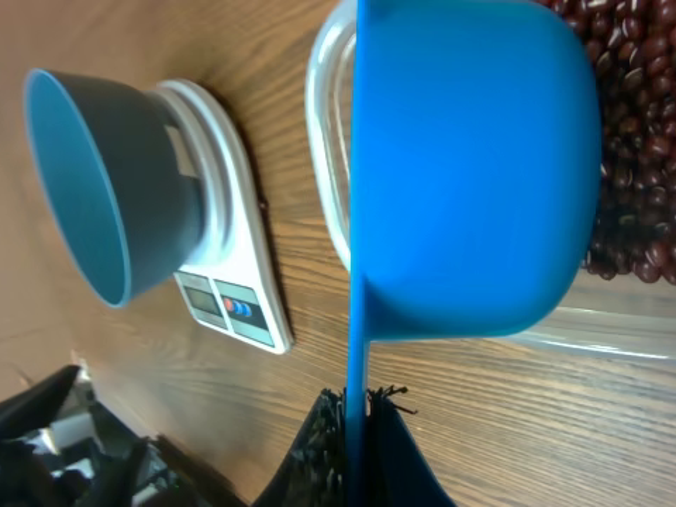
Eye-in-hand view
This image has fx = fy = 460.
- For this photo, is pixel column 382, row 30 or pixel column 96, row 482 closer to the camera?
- pixel column 382, row 30
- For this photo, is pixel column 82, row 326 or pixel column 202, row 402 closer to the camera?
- pixel column 202, row 402
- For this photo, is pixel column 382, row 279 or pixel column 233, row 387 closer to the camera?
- pixel column 382, row 279
